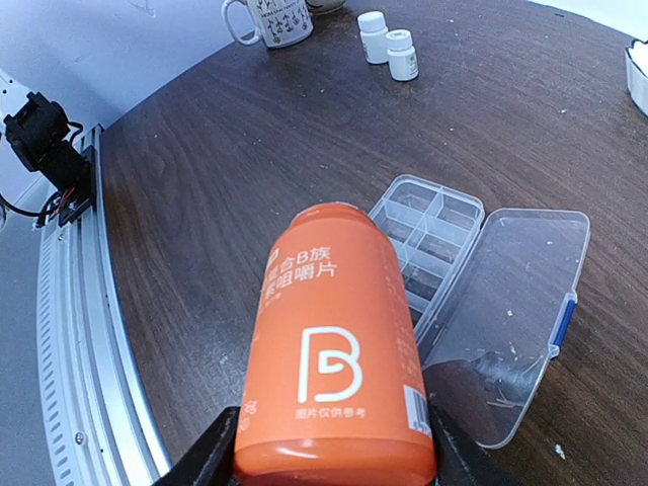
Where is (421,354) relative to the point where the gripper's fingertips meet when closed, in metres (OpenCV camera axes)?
(0.047, 0.006, 0.078)

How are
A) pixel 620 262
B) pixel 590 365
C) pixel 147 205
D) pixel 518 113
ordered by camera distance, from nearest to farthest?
pixel 590 365 → pixel 620 262 → pixel 518 113 → pixel 147 205

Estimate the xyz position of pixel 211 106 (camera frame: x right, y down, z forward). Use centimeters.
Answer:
(-15.9, -18.1, 42.3)

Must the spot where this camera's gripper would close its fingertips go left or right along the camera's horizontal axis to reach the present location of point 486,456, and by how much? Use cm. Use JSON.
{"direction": "right", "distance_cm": 3.4}

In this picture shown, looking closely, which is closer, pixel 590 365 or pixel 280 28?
pixel 590 365

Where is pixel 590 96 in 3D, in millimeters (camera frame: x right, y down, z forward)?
(258, -141, 249)

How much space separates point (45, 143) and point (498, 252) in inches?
20.37

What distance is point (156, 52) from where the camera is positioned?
0.556 m

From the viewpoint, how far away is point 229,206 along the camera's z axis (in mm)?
289

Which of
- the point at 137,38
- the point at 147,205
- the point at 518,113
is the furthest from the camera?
the point at 137,38

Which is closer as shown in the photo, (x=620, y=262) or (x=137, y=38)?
(x=620, y=262)

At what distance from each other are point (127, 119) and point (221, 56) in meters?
0.209

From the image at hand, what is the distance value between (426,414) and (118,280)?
0.299 meters

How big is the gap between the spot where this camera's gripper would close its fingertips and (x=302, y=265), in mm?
49

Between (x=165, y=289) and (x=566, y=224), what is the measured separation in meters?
0.281

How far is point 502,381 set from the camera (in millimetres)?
152

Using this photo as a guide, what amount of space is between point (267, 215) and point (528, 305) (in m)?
0.197

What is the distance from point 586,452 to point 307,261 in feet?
0.555

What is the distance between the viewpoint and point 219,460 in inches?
2.58

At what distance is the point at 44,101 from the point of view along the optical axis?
1.062 feet

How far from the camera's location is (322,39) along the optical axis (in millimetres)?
456

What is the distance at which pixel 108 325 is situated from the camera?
0.249 meters

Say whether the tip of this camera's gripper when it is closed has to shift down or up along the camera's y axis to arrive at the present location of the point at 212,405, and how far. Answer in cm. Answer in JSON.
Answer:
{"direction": "down", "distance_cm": 4.8}

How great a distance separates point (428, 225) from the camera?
0.202 metres

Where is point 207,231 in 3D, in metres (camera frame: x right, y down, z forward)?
(-0.103, -0.008, 0.278)

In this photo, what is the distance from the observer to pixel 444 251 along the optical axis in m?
0.191

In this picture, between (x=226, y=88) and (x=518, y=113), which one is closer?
(x=518, y=113)
